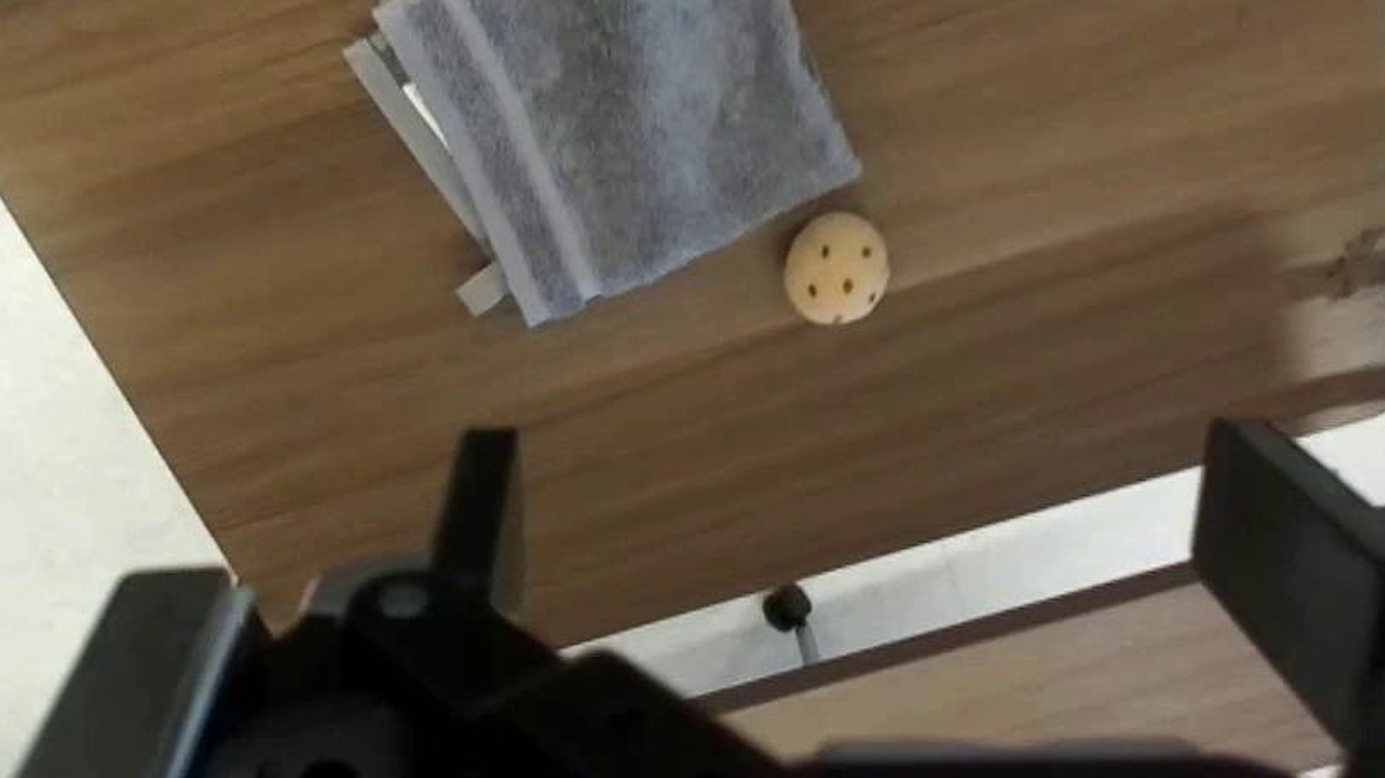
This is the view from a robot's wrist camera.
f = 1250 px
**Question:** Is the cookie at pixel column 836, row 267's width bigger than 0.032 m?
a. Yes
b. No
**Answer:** a

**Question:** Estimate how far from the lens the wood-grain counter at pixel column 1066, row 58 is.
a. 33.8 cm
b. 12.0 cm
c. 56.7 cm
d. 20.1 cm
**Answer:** c

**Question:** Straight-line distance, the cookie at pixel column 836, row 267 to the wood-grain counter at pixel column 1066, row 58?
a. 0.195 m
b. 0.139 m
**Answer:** b

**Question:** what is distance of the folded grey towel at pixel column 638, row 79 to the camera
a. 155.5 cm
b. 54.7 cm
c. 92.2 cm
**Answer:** b

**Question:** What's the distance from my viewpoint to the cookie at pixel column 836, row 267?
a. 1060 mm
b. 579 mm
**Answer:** b

